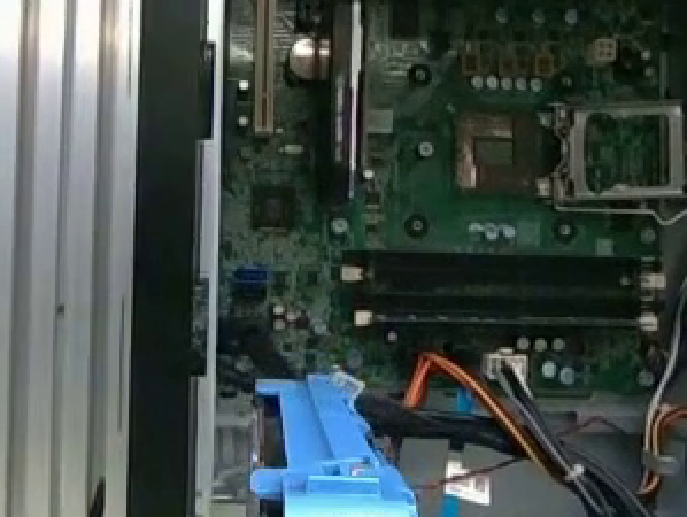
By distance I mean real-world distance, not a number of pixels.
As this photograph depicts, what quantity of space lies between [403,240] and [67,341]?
175 mm

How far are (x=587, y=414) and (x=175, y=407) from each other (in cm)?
25.9

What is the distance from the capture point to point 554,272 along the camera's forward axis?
0.459 metres

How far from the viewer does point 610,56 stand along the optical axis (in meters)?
0.461

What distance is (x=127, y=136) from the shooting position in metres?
0.456

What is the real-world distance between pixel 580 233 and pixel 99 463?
0.268 m

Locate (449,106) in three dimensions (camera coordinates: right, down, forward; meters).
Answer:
(0.052, -0.075, 0.459)

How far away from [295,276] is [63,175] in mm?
129

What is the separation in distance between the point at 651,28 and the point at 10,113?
32.8 centimetres

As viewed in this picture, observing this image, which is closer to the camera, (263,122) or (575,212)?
(263,122)

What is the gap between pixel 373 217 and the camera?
0.453 metres

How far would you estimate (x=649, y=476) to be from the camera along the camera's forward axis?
1.461ft

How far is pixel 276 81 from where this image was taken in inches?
17.53

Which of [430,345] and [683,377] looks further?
[683,377]

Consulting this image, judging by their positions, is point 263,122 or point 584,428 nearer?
point 263,122

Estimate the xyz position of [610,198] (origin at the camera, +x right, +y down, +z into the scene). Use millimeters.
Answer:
(129, -29, 455)

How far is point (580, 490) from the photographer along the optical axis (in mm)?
404

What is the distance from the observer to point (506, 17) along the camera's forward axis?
45.8cm

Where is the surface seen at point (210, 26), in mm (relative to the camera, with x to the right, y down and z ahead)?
(-43, -75, 292)

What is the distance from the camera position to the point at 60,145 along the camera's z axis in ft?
1.486

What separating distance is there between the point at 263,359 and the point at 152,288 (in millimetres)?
164
